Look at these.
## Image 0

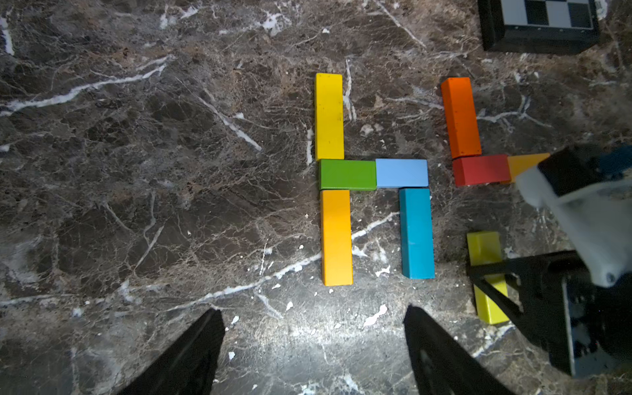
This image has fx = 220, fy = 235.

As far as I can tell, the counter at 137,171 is 224 millimeters from the camera.
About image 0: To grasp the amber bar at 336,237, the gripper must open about 31 millimeters.
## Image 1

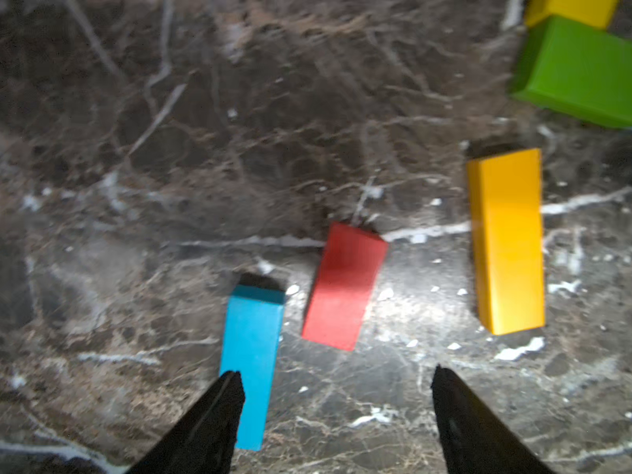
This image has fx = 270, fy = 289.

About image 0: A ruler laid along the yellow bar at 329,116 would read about 89 millimeters.
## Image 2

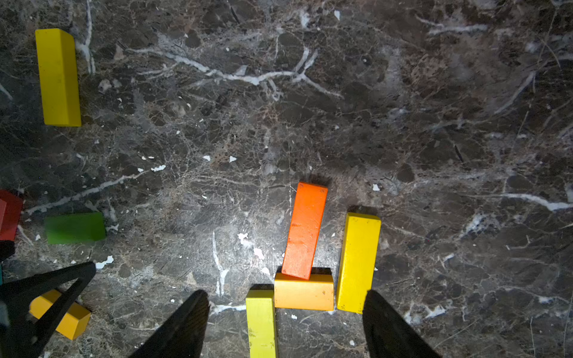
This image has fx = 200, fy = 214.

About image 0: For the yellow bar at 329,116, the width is 31 millimeters.
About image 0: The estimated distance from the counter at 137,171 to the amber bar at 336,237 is 211 millimeters.
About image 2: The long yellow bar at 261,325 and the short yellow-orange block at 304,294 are 57 millimeters apart.
